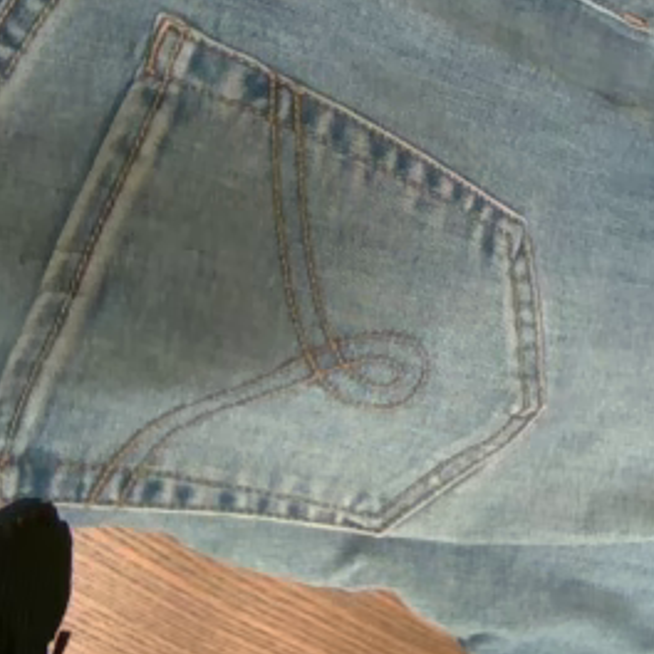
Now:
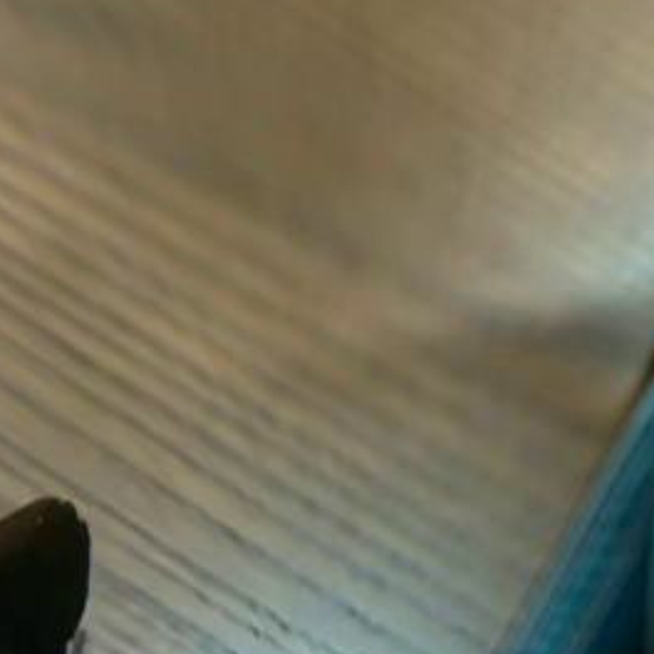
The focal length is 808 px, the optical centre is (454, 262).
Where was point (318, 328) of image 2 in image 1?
out of view
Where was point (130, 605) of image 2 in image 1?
out of view
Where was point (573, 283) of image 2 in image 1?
out of view
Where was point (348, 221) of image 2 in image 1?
out of view
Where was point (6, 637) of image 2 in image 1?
on the gripper
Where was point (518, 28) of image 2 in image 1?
out of view
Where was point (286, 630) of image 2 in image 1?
out of view
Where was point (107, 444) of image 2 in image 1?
out of view
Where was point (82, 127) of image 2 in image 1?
out of view
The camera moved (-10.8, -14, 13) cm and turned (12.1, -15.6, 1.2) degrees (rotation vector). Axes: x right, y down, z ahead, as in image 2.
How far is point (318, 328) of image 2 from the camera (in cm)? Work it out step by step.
Match in image 1: out of view, so can't triangulate
Depth ≈ 14.3 cm
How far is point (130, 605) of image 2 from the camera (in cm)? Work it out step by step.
Match in image 1: out of view, so can't triangulate
Depth ≈ 14.6 cm
